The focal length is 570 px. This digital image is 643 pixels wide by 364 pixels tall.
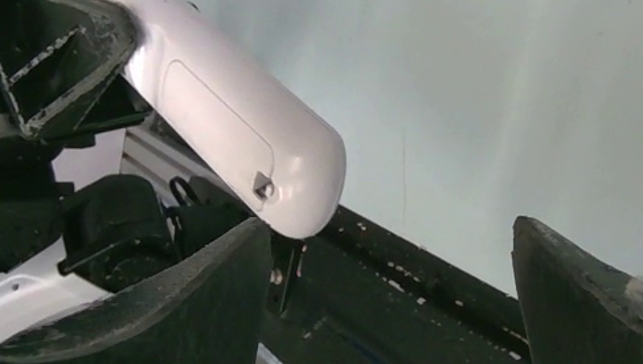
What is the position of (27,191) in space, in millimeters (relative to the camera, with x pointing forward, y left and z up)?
(372, 178, -5)

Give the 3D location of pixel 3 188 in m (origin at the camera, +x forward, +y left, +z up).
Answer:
(0.365, 0.188, -0.004)

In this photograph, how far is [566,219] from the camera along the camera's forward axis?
0.30 metres

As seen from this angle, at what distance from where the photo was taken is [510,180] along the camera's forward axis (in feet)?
1.09

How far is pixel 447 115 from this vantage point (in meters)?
0.37

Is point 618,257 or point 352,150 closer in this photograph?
point 618,257

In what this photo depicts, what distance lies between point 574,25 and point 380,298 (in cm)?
22.7

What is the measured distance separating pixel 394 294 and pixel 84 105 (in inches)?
9.58

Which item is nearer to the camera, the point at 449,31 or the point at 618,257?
the point at 618,257

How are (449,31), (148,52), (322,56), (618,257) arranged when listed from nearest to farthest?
1. (148,52)
2. (618,257)
3. (449,31)
4. (322,56)

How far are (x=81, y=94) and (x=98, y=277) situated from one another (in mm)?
260

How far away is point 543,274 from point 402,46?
12.27 inches

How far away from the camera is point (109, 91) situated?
0.28 m

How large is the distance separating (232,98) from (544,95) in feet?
0.65

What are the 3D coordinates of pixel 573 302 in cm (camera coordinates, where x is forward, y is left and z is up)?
(9.6, -4.4, -2.1)

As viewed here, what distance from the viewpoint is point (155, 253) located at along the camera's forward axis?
1.534ft

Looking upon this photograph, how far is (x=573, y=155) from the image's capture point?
0.30 m

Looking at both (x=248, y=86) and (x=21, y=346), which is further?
(x=248, y=86)

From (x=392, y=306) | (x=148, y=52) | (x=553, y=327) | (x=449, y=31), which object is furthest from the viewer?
(x=392, y=306)

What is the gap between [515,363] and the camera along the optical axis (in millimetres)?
323

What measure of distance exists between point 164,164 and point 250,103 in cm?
53.5

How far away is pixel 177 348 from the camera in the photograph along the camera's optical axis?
88 mm

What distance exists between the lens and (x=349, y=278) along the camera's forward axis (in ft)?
1.44
